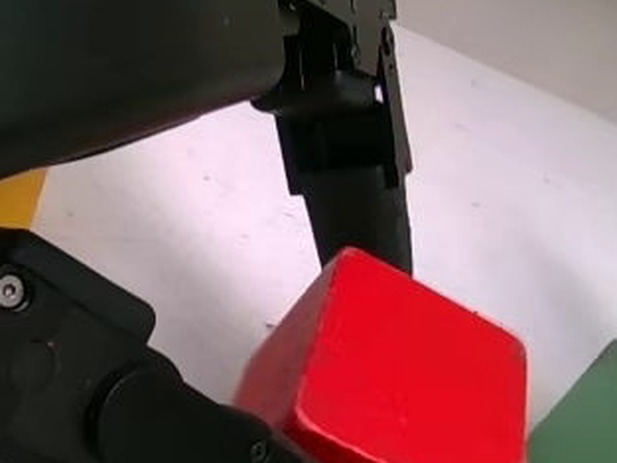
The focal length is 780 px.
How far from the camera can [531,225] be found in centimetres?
41.7

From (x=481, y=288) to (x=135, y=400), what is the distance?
264 millimetres

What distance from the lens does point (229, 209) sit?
291mm

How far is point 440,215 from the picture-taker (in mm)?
376

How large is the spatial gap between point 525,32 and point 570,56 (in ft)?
0.147

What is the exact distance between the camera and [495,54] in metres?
0.642

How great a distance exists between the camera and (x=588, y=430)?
0.765 feet

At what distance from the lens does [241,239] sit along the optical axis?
279 mm

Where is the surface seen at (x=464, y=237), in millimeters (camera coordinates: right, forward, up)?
(71, 368, -3)

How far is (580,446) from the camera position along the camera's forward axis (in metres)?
0.232

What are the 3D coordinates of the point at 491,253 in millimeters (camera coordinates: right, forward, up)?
(83, 368, -10)

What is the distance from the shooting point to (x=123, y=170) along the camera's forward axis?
0.278 meters

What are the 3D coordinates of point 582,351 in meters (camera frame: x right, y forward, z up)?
(0.113, 0.334, -0.050)

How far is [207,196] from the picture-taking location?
29.2 centimetres
